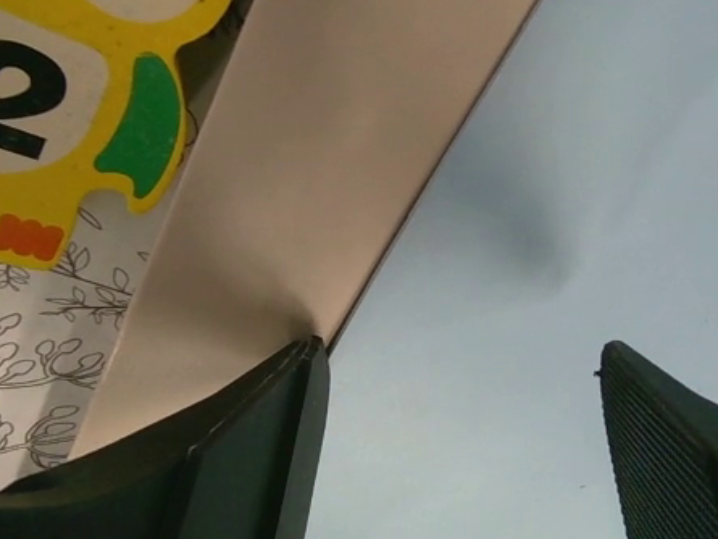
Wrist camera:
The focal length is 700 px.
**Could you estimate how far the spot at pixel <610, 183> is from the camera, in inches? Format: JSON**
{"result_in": 5.3}

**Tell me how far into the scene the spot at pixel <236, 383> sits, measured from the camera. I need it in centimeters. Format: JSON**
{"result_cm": 11.7}

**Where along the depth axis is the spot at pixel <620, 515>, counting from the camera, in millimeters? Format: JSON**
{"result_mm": 252}

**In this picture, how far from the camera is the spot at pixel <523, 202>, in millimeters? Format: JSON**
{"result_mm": 132}

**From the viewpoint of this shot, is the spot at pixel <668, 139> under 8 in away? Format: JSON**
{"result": true}

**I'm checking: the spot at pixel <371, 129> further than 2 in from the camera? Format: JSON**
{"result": true}

